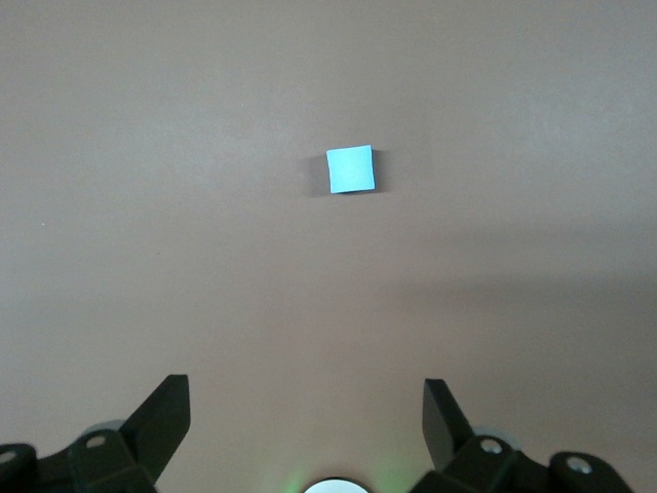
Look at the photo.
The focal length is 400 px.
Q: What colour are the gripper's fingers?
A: The gripper's fingers are black.
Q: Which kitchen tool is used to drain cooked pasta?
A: A colander
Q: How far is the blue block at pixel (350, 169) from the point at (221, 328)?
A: approximately 333 millimeters
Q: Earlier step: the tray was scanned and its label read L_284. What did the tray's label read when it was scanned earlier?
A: L_284
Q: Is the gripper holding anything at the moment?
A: No, its jaws are open and there is nothing between them.
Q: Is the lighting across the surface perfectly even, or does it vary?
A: It varies, with soft brighter patches and faint shadows across the surface.
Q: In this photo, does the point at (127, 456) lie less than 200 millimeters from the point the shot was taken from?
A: yes
